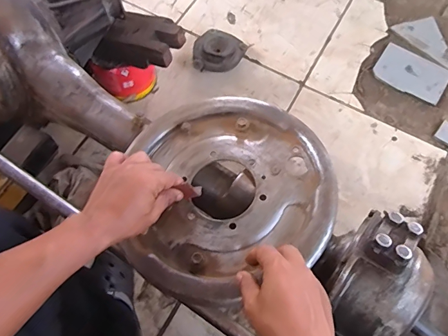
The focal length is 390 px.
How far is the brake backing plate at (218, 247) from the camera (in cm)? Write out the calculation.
Opposite edges: (120, 243), (328, 241)
Real size ≈ 28.6 cm
Apparent size = √((328 − 120)² + (243 − 241)²) = 208 px
Depth = focal length × real size / apparent size = 390 × 28.6 / 208 = 53.6 cm
